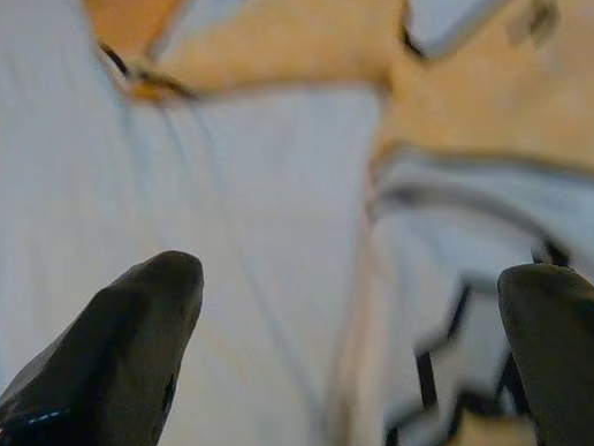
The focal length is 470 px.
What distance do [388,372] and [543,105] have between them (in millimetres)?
144

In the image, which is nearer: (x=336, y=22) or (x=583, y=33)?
(x=583, y=33)

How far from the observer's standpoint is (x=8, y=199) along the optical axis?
0.996 feet

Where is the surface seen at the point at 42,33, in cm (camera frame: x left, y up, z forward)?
(24.3, 18.0, 45.9)

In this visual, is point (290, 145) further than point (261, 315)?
Yes

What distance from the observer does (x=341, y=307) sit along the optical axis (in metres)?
0.20

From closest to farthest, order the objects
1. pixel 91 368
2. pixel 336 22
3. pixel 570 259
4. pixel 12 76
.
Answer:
pixel 91 368 < pixel 570 259 < pixel 336 22 < pixel 12 76

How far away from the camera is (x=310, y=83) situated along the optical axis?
11.83 inches

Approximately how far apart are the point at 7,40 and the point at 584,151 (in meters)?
0.51

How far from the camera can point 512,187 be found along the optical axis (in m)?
0.20

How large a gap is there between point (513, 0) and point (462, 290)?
0.527ft

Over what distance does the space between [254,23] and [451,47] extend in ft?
0.50

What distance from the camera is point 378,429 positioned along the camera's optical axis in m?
0.17

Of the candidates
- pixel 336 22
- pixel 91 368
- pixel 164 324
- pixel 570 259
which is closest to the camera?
pixel 91 368

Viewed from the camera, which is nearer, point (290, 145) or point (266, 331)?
point (266, 331)

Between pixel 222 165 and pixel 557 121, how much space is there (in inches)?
6.93

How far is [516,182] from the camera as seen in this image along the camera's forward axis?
7.99 inches

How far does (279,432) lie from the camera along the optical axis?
0.610 feet

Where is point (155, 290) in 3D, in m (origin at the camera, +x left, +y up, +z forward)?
(0.024, -0.012, 0.082)

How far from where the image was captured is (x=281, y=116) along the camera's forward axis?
11.41 inches

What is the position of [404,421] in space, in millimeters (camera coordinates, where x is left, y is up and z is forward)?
(-40, -73, 169)

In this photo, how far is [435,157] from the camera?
8.69 inches

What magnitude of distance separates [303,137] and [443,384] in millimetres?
158
